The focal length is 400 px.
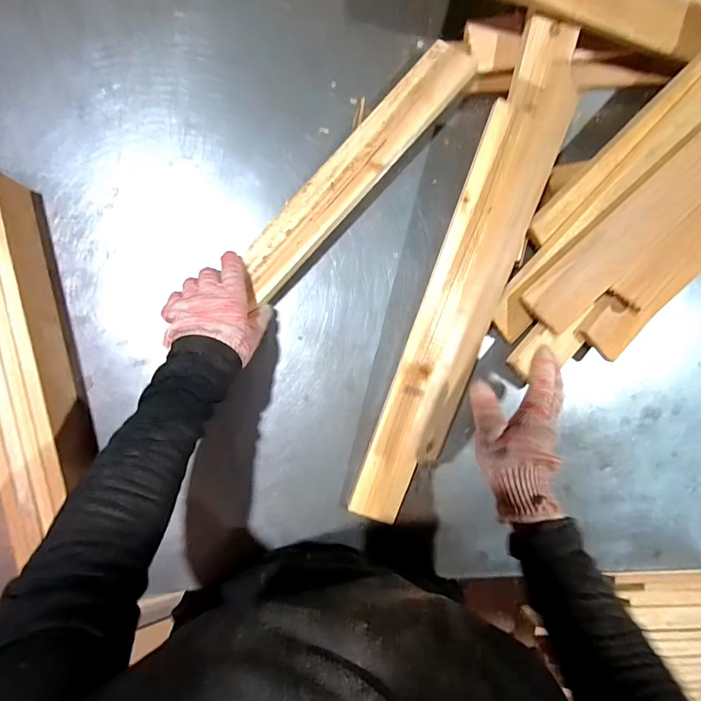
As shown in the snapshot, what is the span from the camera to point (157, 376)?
1.258 ft

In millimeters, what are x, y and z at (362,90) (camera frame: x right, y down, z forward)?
(15, -319, 497)

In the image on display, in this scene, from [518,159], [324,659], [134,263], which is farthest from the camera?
[134,263]

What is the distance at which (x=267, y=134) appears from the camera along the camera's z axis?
487mm

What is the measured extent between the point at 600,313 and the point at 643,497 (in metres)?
0.257

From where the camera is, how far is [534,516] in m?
0.359

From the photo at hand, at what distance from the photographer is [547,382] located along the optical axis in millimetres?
395

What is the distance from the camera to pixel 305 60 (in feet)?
1.602

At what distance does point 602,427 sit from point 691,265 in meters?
0.222

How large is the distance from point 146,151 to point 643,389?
689mm

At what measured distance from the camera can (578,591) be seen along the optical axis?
0.332 metres

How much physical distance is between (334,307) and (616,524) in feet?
1.529

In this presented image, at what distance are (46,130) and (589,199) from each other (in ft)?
2.072

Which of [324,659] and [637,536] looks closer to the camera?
[324,659]

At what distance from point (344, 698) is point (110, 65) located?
62.8 cm

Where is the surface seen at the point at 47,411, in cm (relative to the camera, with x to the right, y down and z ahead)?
(-31.7, 6.3, 42.2)

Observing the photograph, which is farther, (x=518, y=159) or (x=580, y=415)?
(x=580, y=415)

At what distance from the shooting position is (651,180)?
18.19 inches

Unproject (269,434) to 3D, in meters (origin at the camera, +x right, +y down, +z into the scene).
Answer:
(-0.099, 0.103, 0.495)

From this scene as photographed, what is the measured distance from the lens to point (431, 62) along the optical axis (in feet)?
1.548

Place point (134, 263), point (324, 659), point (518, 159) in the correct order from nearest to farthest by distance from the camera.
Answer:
point (324, 659) < point (518, 159) < point (134, 263)

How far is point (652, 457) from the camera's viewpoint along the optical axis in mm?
534

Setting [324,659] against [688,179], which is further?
[688,179]
